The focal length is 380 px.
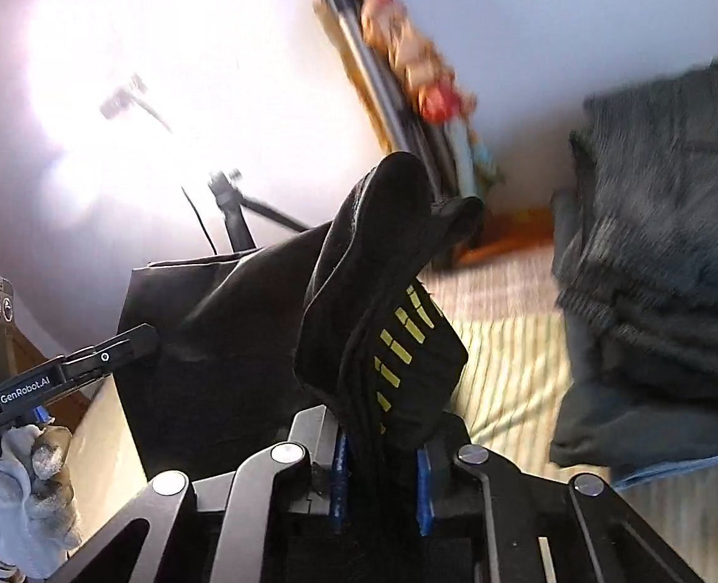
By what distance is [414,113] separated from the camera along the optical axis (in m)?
0.332

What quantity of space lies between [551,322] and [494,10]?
0.294 metres

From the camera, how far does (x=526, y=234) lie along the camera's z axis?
37.9 cm

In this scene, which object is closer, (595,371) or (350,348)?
(350,348)

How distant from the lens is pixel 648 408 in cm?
14.1

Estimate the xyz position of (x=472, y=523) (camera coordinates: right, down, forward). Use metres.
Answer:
(0.022, 0.046, 0.064)

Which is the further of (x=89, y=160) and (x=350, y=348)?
(x=89, y=160)

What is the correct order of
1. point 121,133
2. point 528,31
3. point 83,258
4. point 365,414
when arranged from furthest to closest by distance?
point 83,258
point 121,133
point 528,31
point 365,414

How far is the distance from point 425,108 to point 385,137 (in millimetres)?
59

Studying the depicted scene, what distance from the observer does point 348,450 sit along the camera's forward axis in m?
0.085

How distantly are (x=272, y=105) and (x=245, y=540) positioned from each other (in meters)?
0.444

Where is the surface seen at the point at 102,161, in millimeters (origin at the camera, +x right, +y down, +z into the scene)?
(-357, -181, 421)

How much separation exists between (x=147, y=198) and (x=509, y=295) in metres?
0.492

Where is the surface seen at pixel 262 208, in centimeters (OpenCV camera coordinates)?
(-11.8, -10.1, 44.9)

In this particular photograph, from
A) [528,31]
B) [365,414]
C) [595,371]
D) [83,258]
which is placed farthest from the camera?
[83,258]

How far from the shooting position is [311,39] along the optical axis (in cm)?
34.0

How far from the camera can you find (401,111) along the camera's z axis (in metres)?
0.327

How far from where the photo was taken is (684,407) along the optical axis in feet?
0.423

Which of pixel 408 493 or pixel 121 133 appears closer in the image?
pixel 408 493

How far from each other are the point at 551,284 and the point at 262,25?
39.4 cm

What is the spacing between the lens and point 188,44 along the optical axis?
0.326 metres

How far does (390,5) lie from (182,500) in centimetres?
36.6

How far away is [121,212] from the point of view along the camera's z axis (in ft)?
1.625
